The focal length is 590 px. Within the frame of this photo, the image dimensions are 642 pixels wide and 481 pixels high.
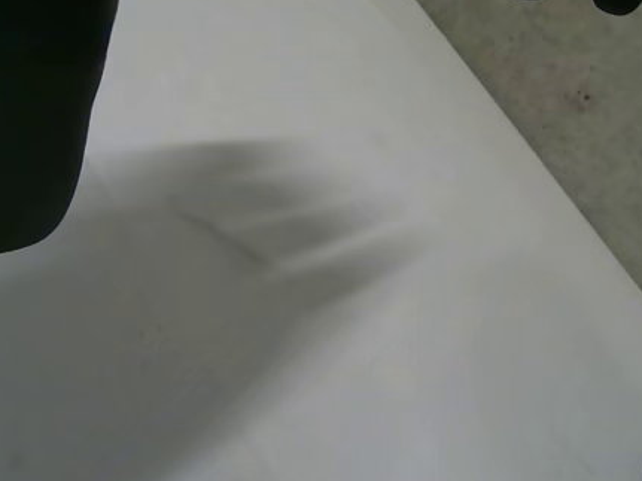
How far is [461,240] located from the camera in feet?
1.140

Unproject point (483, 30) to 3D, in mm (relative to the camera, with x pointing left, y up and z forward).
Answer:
(-184, 238, 640)

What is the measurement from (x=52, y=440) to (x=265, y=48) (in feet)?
0.777

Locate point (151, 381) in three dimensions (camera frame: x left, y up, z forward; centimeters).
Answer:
(4.5, -3.8, 16.3)

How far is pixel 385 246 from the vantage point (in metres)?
0.285

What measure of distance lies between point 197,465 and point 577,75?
22.85 inches

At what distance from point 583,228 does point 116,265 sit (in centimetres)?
52.0

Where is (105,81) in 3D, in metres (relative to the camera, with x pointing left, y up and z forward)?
(0.080, 0.059, 0.217)

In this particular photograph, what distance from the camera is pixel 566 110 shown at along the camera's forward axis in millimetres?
608

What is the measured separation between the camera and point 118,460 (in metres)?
0.146

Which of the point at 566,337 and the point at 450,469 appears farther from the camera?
the point at 566,337

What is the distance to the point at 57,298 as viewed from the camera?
15.8cm

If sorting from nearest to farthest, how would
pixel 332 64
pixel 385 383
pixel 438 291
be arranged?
1. pixel 385 383
2. pixel 438 291
3. pixel 332 64

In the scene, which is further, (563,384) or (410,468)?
(563,384)

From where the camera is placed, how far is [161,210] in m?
0.200

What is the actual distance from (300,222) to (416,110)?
0.216m

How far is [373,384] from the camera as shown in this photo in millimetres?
223

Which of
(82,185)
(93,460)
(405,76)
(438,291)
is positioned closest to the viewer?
(93,460)

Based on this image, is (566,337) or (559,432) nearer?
(559,432)

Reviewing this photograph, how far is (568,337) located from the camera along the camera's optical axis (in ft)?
1.242

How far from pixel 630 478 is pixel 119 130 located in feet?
1.036

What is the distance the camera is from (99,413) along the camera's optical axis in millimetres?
149

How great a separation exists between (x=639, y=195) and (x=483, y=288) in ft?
1.166
